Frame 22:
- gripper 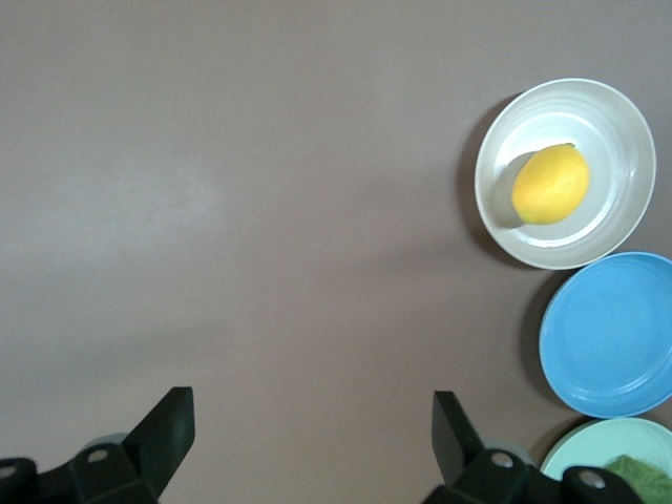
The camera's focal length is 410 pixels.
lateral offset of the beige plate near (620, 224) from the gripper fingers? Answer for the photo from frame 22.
31.7 centimetres to the right

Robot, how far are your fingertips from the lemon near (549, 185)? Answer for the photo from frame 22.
approx. 33.5 centimetres

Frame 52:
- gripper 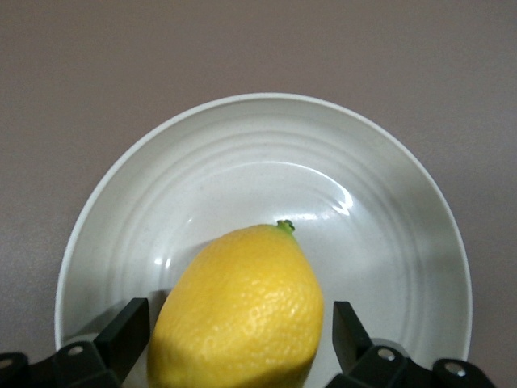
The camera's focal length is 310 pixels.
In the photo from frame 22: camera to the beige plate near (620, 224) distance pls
approx. 44.1 centimetres

